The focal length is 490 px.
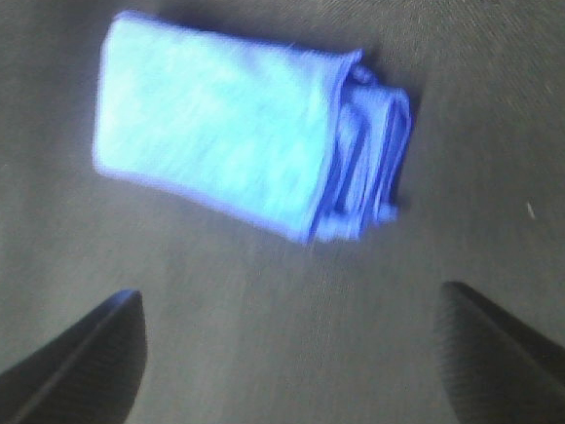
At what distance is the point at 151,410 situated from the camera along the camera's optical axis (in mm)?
380

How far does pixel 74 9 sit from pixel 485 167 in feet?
1.022

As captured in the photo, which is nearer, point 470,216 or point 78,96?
point 470,216

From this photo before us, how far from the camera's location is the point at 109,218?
0.374m

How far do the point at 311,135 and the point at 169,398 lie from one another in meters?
0.231

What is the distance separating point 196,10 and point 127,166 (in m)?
0.111

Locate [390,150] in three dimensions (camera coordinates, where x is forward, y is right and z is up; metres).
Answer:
(0.265, 0.059, 0.034)

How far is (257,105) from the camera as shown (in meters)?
0.278

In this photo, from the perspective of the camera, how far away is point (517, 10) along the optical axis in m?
0.238

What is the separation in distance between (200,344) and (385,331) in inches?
5.33

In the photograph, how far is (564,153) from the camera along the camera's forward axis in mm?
239

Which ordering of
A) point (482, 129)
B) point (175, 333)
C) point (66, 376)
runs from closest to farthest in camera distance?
point (66, 376), point (482, 129), point (175, 333)

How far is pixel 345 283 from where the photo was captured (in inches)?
11.77

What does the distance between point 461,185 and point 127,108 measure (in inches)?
8.28

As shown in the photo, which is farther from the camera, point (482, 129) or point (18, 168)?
point (18, 168)

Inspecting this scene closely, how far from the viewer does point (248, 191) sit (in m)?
0.292

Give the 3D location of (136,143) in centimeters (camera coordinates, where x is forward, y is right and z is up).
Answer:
(31.6, -9.4, 4.4)

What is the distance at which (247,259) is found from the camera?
0.325 m

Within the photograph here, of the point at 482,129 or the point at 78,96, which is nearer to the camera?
the point at 482,129

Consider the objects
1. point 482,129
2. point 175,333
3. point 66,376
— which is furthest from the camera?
point 175,333

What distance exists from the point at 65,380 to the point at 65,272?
0.352 metres

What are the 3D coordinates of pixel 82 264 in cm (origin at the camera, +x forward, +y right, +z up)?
(39.3, -15.9, -4.2)

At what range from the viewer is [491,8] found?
0.243 metres
